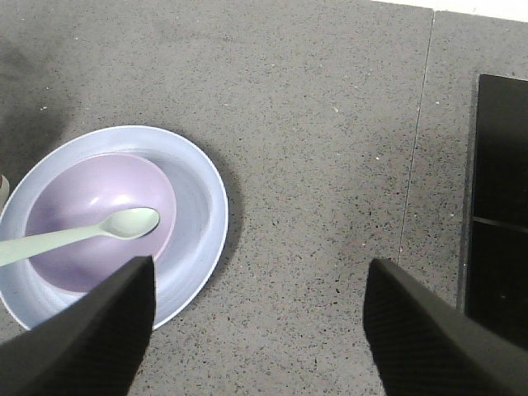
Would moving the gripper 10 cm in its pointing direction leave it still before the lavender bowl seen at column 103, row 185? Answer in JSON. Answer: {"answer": true}
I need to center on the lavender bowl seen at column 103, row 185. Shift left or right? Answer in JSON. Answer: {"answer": "left"}
